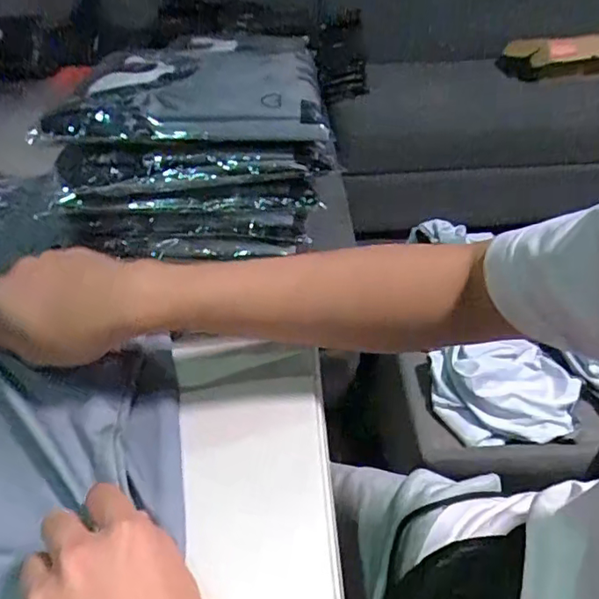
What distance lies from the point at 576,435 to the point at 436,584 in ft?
1.820

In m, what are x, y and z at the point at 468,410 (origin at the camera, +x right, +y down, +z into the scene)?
(0.289, 0.190, 0.961)

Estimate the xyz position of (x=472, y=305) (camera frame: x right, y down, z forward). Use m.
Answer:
(0.121, 0.004, 0.393)

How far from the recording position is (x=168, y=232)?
1.425ft

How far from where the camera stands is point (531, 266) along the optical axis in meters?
0.326

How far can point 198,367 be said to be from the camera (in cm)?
45.9

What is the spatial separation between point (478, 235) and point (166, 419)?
3.015ft

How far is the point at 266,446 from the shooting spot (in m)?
0.402

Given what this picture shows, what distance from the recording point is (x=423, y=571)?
470mm

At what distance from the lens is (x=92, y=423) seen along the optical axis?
391 mm

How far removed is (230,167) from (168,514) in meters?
0.241

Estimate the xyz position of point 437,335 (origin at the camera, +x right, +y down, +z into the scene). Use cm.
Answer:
(10.1, 2.6, 40.9)

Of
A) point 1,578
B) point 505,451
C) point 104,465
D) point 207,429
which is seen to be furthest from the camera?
point 505,451

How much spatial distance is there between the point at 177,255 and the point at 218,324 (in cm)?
9.6

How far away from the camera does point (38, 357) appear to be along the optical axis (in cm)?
38.3

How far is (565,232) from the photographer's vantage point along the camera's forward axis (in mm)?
330

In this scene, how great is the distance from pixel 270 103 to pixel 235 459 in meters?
0.262

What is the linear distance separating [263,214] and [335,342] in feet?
0.368

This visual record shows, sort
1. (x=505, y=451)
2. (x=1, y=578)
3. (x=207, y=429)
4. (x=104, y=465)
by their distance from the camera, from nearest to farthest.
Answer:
(x=1, y=578) → (x=104, y=465) → (x=207, y=429) → (x=505, y=451)

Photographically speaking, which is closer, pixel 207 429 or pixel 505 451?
pixel 207 429

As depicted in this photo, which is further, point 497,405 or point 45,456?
point 497,405

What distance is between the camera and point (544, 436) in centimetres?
90.8

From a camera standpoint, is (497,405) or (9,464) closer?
(9,464)
